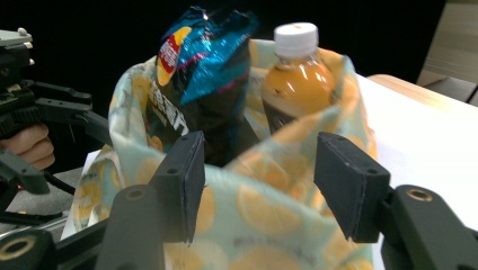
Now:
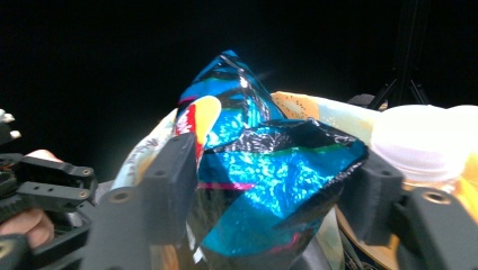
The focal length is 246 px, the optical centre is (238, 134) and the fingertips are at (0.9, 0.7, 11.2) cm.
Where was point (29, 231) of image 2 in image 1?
[40, 141]
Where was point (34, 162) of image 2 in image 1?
[44, 85]
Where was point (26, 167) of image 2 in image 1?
[38, 88]
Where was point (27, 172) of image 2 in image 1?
[40, 95]
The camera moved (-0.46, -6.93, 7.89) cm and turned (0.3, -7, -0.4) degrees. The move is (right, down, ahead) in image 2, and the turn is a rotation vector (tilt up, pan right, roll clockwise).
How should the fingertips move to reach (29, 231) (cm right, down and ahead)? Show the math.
Match in image 1: (40, 141)
Lens distortion: small
Corrected for the turn = (40, 141) rotated by (-0.3, 7, 0.4) degrees = (85, 140)
Shift in y = 140 - 231 = -91 px
Pixels from centre = 140 - 134 = 6 px
Depth = (focal length · move down - pixels from centre · move ahead) / shift = (246 · (-6.93) - 6 · 7.89) / (-91) = (-1704.78 - 47.34) / (-91) = -1752.12 / (-91) = 19.3 cm
Right of the camera ≈ -16.6 cm
Down from the camera ≈ 7.7 cm
Offset = (right, down, depth) - fingertips = (-16.6, 7.7, 19.3) - (0.9, 0.7, 11.2) = (-17.5, 7.0, 8.1) cm
Between the fingers? no
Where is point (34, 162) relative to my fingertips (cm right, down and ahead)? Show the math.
Match in image 1: (44, 85)
Lens distortion: small
Corrected for the turn = (44, 85) rotated by (-0.3, 7, 0.4) degrees = (89, 89)
Shift in y = 89 - 162 = -73 px
Pixels from centre = 89 - 134 = -45 px
Depth = (focal length · move down - pixels from centre · move ahead) / shift = (246 · (-6.93) - (-45) · 7.89) / (-73) = (-1704.78 - (-355.05)) / (-73) = -1349.73 / (-73) = 18.5 cm
Right of the camera ≈ -15.6 cm
Down from the camera ≈ 2.1 cm
Offset = (right, down, depth) - fingertips = (-15.6, 2.1, 18.5) - (0.9, 0.7, 11.2) = (-16.5, 1.4, 7.3) cm
Between the fingers? no
